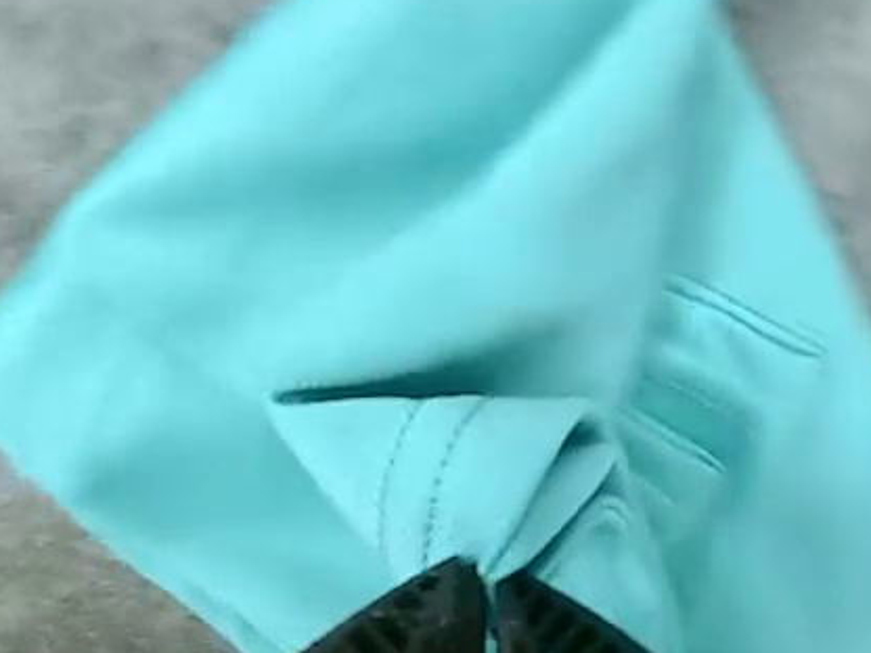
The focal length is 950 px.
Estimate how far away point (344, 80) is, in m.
0.144
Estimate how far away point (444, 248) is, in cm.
15.1
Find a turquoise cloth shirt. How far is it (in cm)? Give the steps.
Location: (461, 314)
Endpoints: (143, 572), (831, 244)
Size in the image = √((831 - 143)² + (572 - 244)²) = 762 px
Physical size ≈ 13.4 cm
Distance = focal length · physical size / size in the image = 950 · 13.4 / 762 = 16.7 cm
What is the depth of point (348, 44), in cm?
14.2
